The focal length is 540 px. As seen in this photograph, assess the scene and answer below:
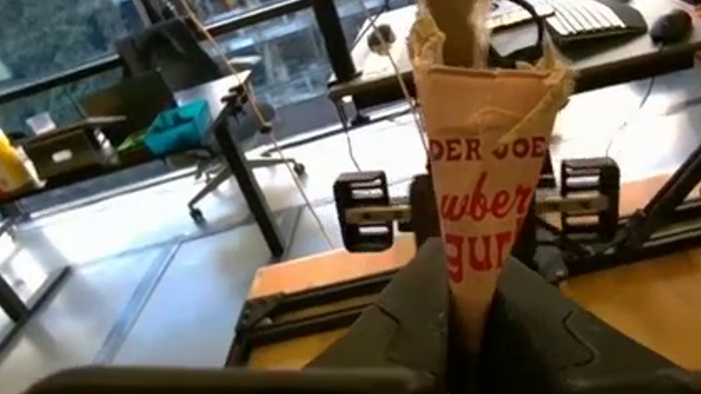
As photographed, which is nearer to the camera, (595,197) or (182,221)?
(595,197)

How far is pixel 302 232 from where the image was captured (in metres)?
2.568

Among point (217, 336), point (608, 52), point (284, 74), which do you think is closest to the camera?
point (608, 52)

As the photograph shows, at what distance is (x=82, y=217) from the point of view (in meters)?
3.702

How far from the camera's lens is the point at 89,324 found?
260.7cm

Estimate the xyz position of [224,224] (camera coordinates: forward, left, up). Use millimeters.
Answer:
(2971, 661, -142)

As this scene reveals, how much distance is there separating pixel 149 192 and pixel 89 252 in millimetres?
576

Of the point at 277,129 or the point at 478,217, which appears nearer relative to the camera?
the point at 478,217

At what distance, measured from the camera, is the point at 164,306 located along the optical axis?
252.1cm

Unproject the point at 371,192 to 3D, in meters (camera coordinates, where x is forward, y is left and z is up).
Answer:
(0.371, -0.015, 0.003)

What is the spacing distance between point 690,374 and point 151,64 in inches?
125.33

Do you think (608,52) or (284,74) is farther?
(284,74)

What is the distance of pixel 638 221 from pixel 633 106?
7.685ft

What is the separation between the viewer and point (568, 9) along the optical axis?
3.889ft

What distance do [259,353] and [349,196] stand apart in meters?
0.425

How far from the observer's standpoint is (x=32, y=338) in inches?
105.43

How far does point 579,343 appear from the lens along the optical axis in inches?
2.47

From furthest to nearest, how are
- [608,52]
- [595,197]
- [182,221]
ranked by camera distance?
[182,221] > [608,52] > [595,197]

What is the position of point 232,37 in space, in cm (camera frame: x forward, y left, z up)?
(336.5, 72.0, 98.8)

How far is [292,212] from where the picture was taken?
276.9cm

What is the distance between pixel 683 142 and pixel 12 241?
3.988 m

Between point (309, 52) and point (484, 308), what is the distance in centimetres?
344.1

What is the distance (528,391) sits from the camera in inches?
2.58
